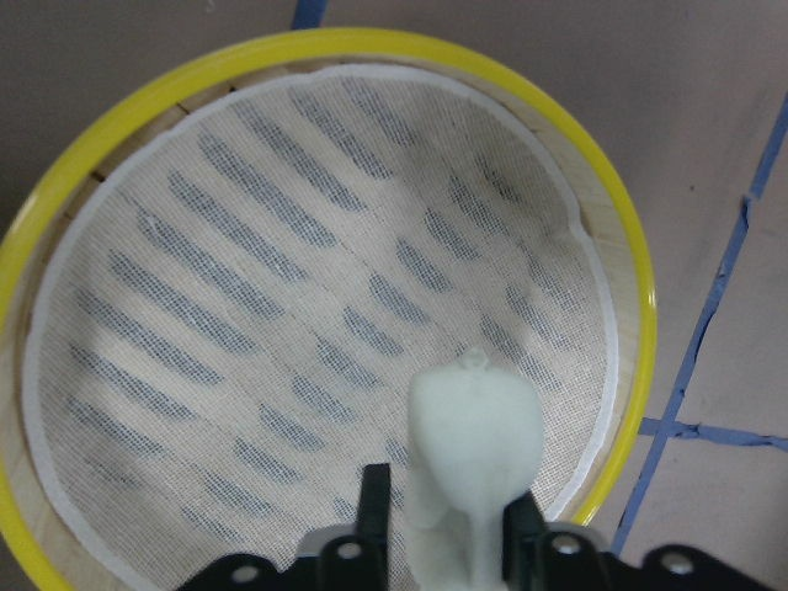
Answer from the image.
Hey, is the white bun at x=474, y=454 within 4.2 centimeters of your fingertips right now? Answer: Yes.
